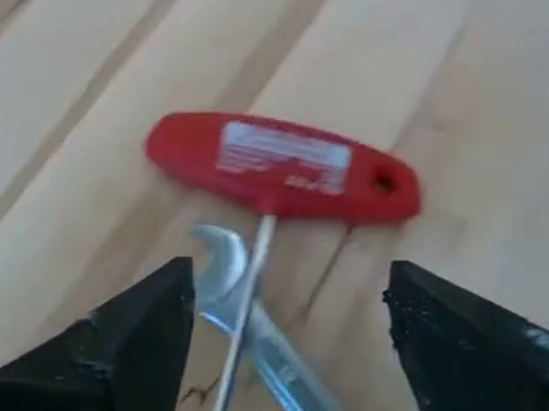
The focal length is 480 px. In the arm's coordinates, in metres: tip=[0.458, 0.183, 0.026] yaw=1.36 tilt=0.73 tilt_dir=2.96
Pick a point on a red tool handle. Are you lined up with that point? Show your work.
Red tool handle: at (294, 169)
Going straight down, the gripper lands at: (286, 300)
Gap right in the picture: about 0.002 m
Gap up in the picture: about 0.032 m
Picture right, in the arm's axes = (cos(yaw), sin(yaw)) = (cos(1.36), sin(1.36)) = (0.209, 0.978)
Picture up, in the arm's axes = (-sin(yaw), cos(yaw)) = (-0.978, 0.209)
Move = gap right * picture right + gap up * picture up = 0.002 * (0.209, 0.978) + 0.032 * (-0.978, 0.209) = (-0.031, 0.009) m
Target = tip + move = (0.458, 0.183) + (-0.031, 0.009) = (0.427, 0.192) m
Length of the move = sqrt((-0.031)^2 + 0.009^2) = 0.032 m
Lined up (within 0.02 m)? 0.032 >= 0.02, so no
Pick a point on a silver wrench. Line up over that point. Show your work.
Silver wrench: at (310, 405)
Going straight down, the gripper lands at: (286, 300)
Gap right in the picture: about 0.006 m
Gap up in the picture: about -0.026 m
Picture right, in the arm's axes = (cos(yaw), sin(yaw)) = (cos(1.36), sin(1.36)) = (0.209, 0.978)
Picture up, in the arm's axes = (-sin(yaw), cos(yaw)) = (-0.978, 0.209)
Move = gap right * picture right + gap up * picture up = 0.006 * (0.209, 0.978) + (-0.026) * (-0.978, 0.209) = (0.027, 0.000) m
Target = tip + move = (0.458, 0.183) + (0.027, 0.000) = (0.485, 0.183) m
Length of the move = sqrt(0.027^2 + 0.000^2) = 0.027 m
Lined up already (within 0.02 m)? 0.027 >= 0.02, so no
